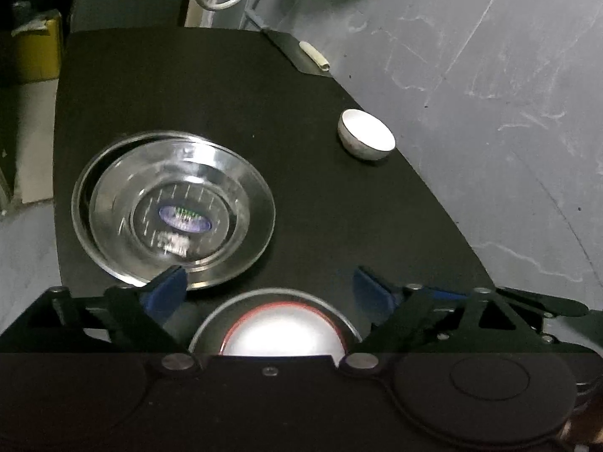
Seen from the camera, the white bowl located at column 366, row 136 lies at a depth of 0.424 meters.
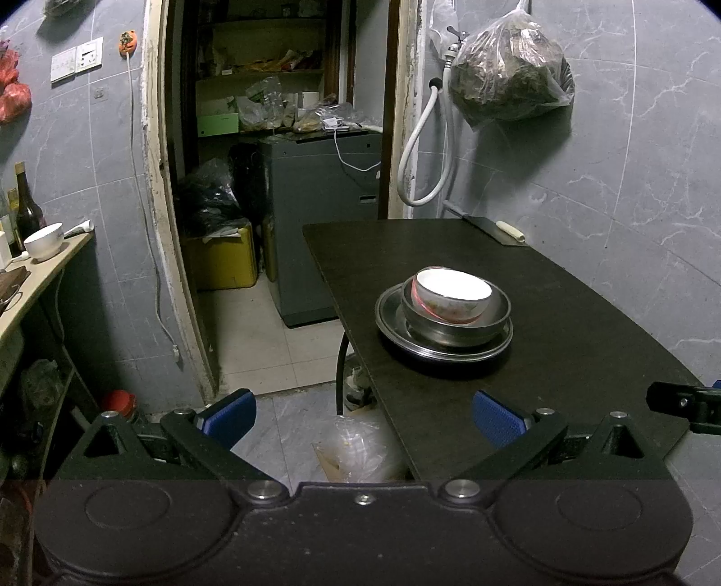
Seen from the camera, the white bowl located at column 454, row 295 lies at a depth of 0.337 meters.
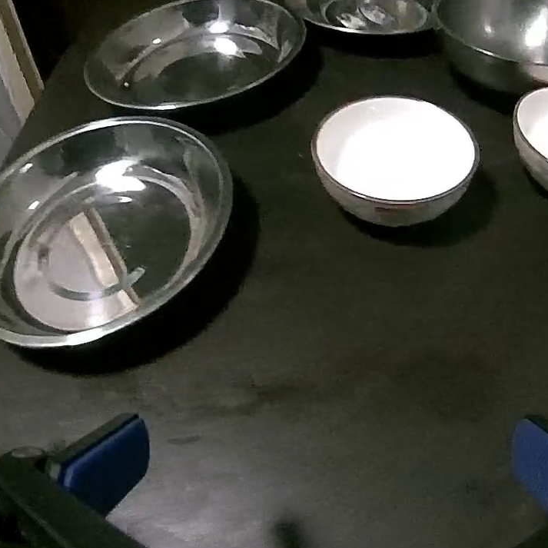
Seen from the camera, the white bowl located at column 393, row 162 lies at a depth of 0.309 meters.
